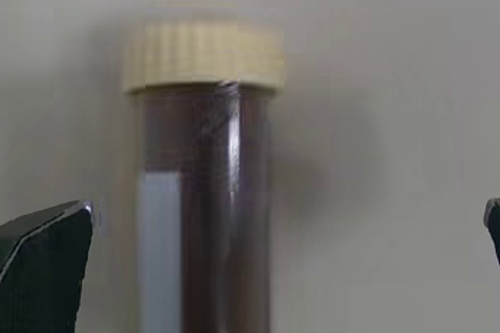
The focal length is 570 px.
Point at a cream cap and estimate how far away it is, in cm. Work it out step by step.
Position in the image: (185, 52)
Endpoints: (125, 56), (282, 54)
Size in the image = √((282 − 125)² + (56 − 54)²) = 157 px
True size ≈ 3.4 cm
Depth = focal length × true size / size in the image = 570 × 3.4 / 157 = 12.3 cm
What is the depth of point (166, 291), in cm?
11.8
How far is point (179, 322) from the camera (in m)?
0.117
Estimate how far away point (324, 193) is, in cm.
13.5
